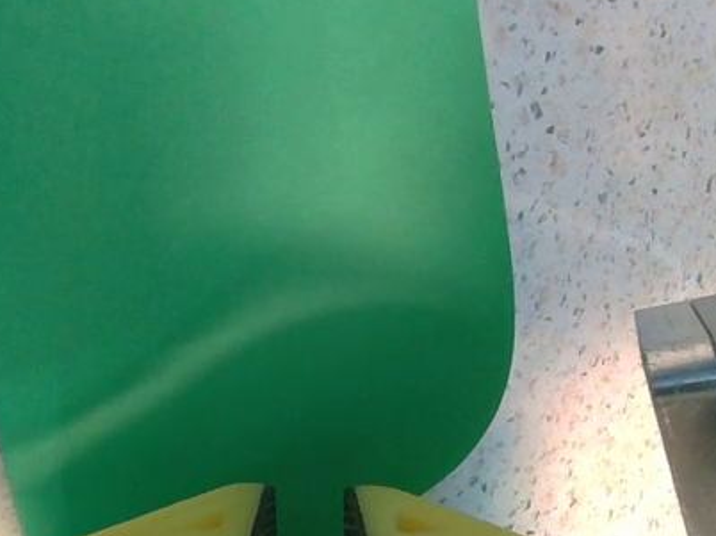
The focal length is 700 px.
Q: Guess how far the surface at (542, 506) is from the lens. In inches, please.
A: About 8.1 in.
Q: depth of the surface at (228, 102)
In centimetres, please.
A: About 11.4 cm from the camera.
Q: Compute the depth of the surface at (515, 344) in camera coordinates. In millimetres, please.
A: Depth: 181 mm.
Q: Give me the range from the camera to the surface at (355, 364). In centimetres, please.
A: Somewhere near 14.4 cm.
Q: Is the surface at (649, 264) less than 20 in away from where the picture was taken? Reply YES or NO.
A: YES
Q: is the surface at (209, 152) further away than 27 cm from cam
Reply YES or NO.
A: NO
